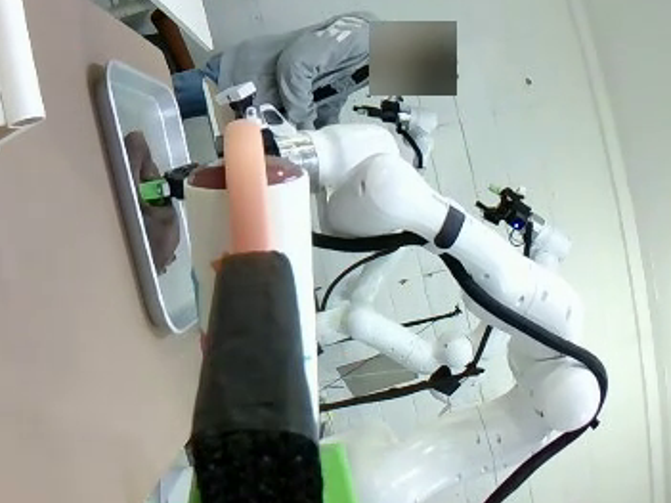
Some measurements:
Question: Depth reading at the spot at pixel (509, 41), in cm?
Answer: about 388.6 cm

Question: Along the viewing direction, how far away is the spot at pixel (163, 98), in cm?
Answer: about 107.3 cm

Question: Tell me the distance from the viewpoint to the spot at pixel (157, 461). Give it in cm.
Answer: about 72.9 cm

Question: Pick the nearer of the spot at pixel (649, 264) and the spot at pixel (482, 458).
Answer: the spot at pixel (482, 458)

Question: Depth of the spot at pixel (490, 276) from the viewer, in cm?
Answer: about 84.9 cm

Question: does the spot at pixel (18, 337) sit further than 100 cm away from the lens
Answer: no

